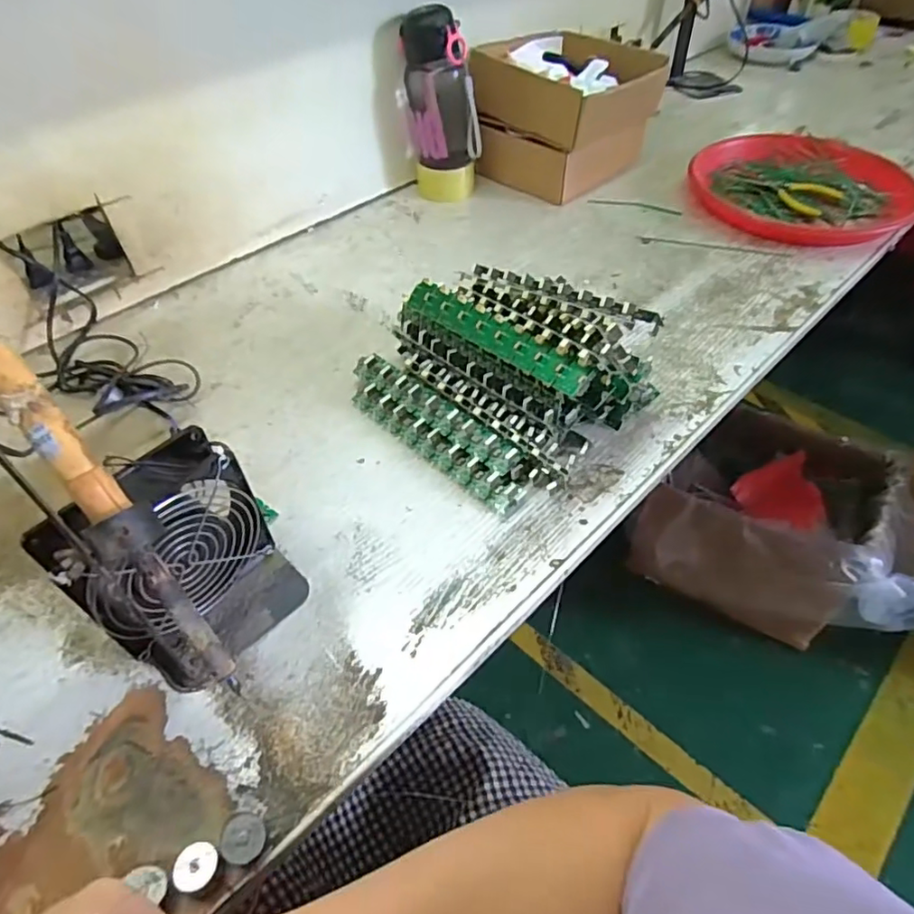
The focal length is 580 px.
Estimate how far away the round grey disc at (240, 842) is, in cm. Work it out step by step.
Endpoints: (243, 811), (243, 866)
Real size ≈ 3.0 cm
Size in pixels = 866 - 811 = 55 px
Distance from the camera = focal length × real size / size in pixels = 580 × 3.0 / 55 = 31.6 cm
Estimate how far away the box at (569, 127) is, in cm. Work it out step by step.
Endpoints: (471, 76), (668, 76)
Real size ≈ 28.5 cm
Size in pixels = 668 - 471 = 197 px
Distance from the camera = focal length × real size / size in pixels = 580 × 28.5 / 197 = 83.9 cm
